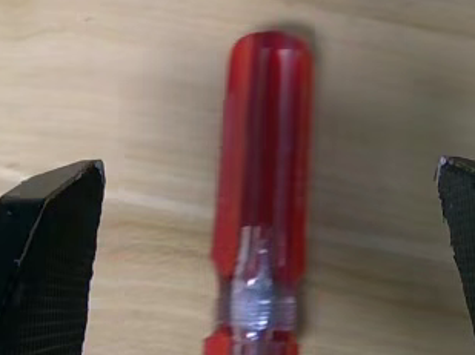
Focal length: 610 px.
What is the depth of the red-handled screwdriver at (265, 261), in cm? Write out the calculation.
Actual size: about 2.3 cm
Opposite edges: (213, 258), (305, 265)
Apparent size = sqrt((305 - 213)^2 + (265 - 258)^2) = 92 px
Distance from the camera = focal length * actual size / apparent size = 610 * 2.3 / 92 = 15.2 cm
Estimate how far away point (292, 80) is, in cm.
15.9
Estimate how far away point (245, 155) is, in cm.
15.4
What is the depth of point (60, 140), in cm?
17.4
